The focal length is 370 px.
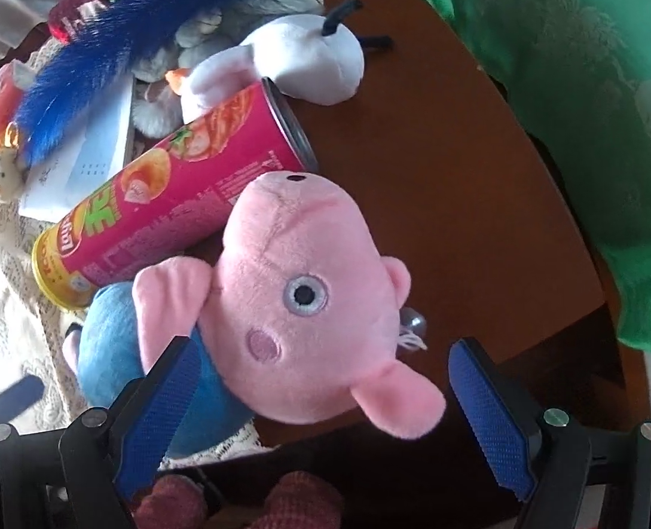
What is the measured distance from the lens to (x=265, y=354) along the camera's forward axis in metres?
0.143

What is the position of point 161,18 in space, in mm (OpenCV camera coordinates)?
(-116, -170, 197)

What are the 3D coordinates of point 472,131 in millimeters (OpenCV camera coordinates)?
(92, -82, 206)

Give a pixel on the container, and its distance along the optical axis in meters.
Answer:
(179, 193), 0.180 meters

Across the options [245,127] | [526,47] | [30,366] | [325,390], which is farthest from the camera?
[526,47]

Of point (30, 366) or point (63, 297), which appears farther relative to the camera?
point (30, 366)

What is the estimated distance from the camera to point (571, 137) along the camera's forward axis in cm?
33.8

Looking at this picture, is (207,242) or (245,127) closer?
(245,127)

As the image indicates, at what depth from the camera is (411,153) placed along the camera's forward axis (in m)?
0.215

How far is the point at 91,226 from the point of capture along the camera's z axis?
0.192 metres

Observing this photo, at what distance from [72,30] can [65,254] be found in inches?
9.47

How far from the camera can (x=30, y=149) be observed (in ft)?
0.936

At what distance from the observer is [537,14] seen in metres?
0.294

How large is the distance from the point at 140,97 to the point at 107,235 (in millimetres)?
133

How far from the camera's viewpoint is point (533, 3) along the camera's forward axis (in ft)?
0.953

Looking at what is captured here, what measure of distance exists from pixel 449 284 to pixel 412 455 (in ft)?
1.701

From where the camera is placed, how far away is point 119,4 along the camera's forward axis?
0.618 feet

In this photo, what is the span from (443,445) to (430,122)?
573 mm
